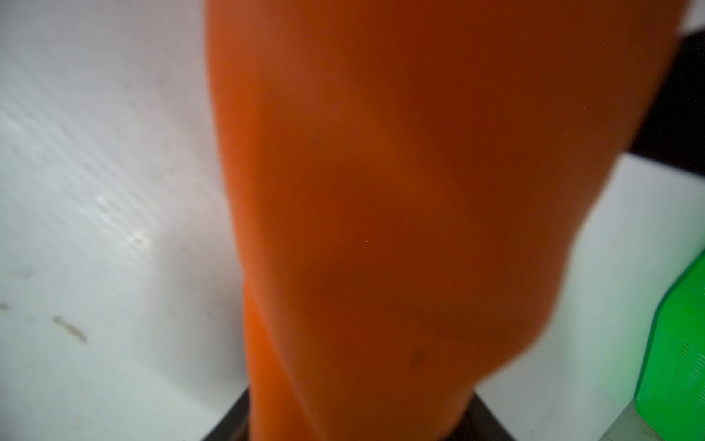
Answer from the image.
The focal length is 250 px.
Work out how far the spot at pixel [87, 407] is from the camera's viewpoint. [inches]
Approximately 2.9 inches.
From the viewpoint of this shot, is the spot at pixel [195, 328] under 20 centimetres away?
yes
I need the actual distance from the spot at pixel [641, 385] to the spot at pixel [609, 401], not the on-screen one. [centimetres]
Estimated: 11.5 centimetres.
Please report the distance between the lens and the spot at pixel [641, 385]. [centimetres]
Roughly 43.5 centimetres.
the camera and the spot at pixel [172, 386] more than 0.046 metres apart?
yes
